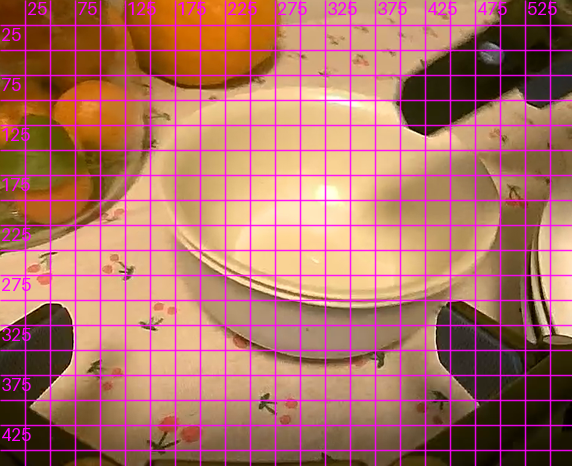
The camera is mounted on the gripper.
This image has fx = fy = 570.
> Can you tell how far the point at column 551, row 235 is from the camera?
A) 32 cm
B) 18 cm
B)
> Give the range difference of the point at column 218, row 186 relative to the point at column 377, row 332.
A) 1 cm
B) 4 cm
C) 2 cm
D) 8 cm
B)
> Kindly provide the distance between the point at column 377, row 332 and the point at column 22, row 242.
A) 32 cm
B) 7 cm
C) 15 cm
C)
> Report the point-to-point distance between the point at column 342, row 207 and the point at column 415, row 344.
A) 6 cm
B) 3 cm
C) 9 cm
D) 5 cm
A)
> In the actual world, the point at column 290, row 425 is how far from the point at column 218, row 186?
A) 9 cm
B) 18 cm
A)
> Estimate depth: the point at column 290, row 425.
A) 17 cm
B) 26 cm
A)
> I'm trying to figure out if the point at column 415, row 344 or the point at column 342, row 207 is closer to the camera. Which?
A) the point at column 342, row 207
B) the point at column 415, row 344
B)
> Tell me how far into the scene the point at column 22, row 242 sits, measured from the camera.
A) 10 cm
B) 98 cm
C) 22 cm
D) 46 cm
C)
